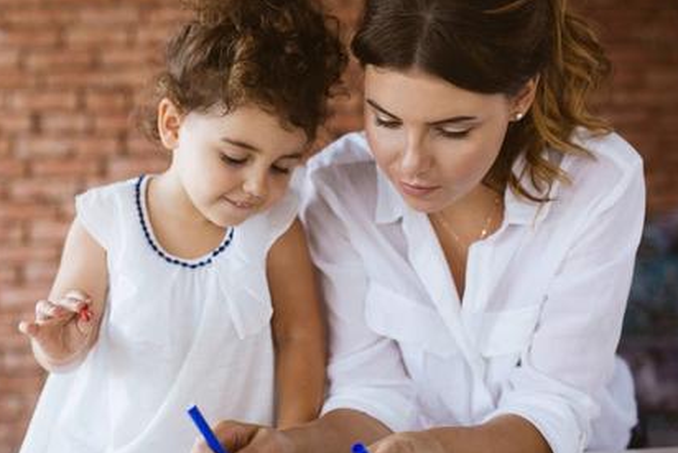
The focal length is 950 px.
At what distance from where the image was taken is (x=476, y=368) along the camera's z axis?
5.02 ft

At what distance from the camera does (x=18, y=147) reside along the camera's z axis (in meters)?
4.22

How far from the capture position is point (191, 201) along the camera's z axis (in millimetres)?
1613

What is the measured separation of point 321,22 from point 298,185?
0.29 m

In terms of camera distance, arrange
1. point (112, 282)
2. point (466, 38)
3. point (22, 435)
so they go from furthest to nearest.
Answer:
1. point (22, 435)
2. point (112, 282)
3. point (466, 38)

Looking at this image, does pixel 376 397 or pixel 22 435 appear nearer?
pixel 376 397

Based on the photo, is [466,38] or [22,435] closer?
[466,38]

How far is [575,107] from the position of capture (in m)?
1.54

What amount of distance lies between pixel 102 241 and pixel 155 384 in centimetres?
25

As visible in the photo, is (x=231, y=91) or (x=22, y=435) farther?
(x=22, y=435)

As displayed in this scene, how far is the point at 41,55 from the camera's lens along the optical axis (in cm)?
423

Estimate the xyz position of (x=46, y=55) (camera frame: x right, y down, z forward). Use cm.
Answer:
(-132, -78, 424)

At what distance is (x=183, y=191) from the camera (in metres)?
1.61

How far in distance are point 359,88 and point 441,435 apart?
635mm

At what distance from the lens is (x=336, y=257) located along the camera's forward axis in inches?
62.5

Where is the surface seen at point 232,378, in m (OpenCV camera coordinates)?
(-0.18, 0.25, 1.58)

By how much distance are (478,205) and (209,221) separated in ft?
1.49

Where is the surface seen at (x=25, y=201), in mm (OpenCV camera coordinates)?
(-1419, -112, 4227)

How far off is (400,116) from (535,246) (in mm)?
344

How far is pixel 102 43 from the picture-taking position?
429cm

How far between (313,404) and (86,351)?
383 mm

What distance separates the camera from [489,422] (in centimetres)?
132

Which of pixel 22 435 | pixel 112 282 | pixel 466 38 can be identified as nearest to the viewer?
pixel 466 38
